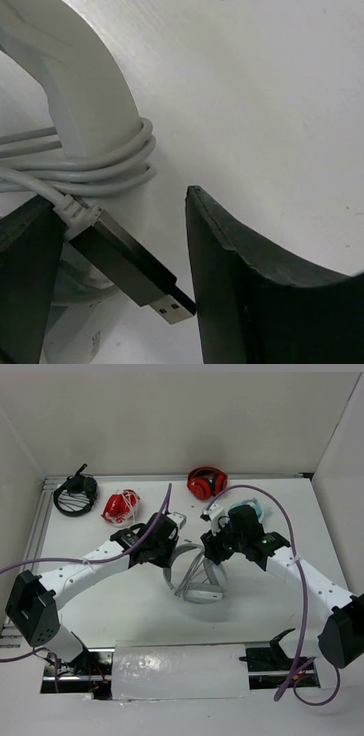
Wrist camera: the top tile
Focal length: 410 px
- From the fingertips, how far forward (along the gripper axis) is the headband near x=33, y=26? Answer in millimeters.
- Around 33mm
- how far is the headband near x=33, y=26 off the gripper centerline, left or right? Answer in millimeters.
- Left 29mm
